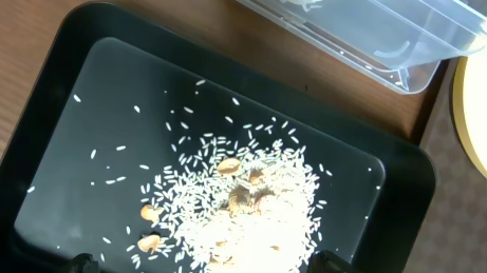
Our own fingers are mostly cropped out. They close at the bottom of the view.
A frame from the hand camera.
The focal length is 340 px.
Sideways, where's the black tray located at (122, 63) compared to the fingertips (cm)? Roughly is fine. Probably 6 cm left.
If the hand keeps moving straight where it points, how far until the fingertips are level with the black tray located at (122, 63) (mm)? 174 mm forward.
